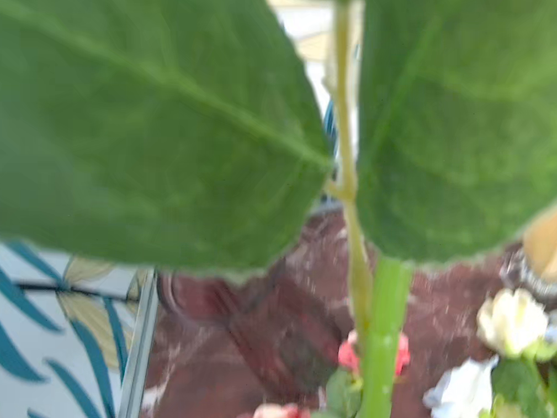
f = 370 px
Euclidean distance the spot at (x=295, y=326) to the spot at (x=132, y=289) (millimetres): 384
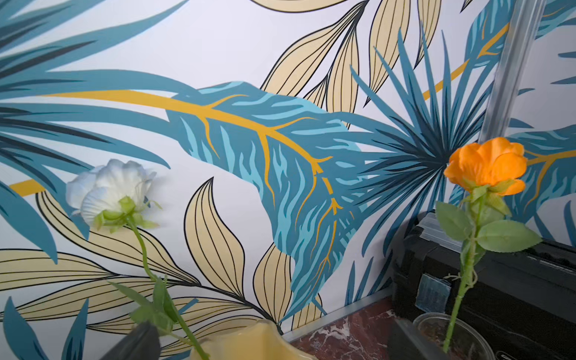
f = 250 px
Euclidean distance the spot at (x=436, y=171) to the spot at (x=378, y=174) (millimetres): 176
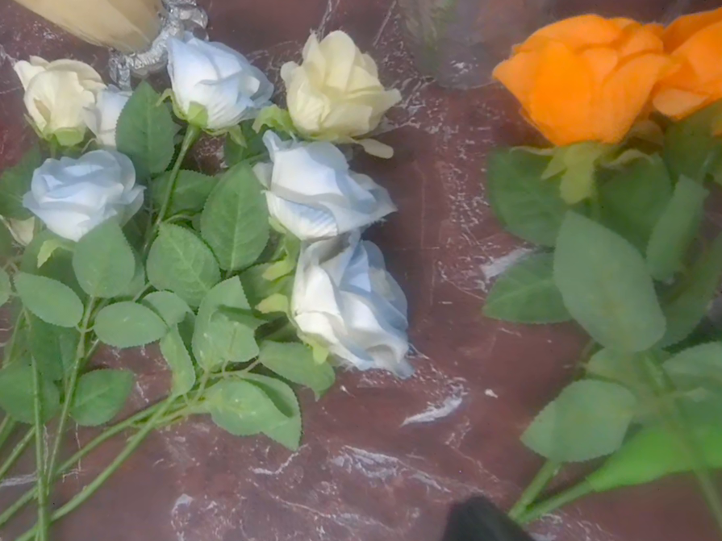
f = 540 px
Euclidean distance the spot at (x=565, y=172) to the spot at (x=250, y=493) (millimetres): 236
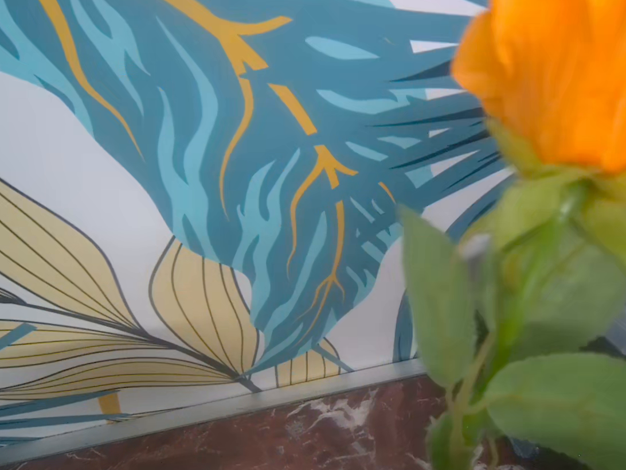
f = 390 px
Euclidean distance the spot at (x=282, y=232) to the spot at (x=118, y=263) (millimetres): 135
